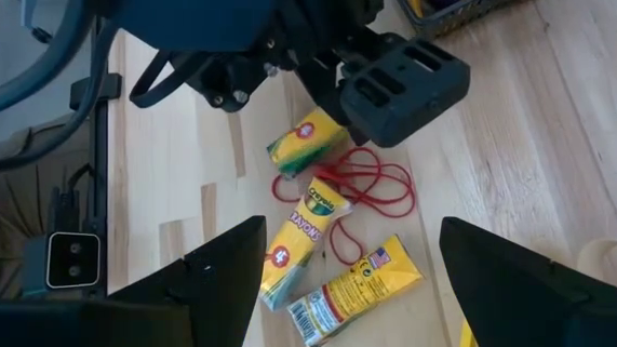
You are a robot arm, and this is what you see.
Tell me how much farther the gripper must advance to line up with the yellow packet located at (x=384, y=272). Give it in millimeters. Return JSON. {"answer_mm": 98}
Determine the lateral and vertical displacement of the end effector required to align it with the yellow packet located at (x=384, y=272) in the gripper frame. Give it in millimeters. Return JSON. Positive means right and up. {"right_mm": 31, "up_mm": -90}
